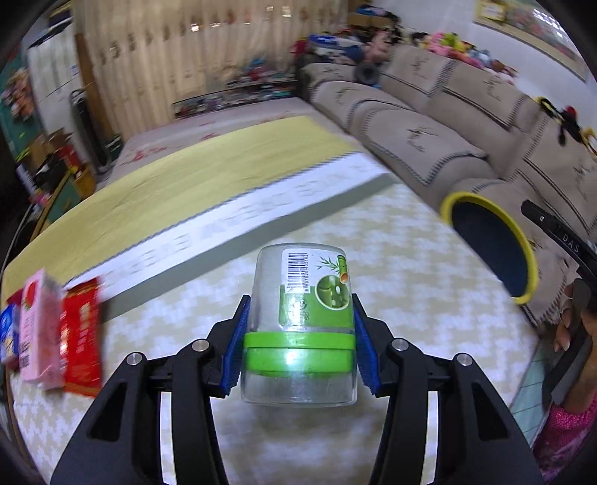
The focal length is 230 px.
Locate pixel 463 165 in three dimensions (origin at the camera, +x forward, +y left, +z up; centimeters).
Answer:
(81.5, -78.2, 38.1)

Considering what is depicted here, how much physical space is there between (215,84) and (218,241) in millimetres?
2712

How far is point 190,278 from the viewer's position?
182mm

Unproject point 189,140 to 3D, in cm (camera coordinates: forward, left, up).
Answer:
(149.5, 82.0, 81.8)

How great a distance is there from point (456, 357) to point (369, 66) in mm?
2302

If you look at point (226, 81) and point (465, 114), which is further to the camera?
point (226, 81)

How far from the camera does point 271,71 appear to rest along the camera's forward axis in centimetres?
203.6

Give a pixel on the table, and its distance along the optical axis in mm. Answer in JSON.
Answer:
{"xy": [391, 261], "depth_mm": 198}

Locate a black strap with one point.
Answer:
[559,232]

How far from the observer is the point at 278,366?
0.07 metres

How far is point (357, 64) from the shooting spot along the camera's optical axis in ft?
5.12

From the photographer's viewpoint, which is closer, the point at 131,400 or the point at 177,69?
the point at 131,400

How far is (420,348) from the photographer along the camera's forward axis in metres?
0.15

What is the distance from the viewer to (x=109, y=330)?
0.472ft

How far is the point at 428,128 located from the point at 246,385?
4.459 feet

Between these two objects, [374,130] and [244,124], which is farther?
[244,124]

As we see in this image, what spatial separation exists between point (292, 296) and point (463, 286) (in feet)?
0.63

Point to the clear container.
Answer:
(299, 294)

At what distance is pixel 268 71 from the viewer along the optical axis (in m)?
2.02

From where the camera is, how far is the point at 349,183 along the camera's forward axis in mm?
260
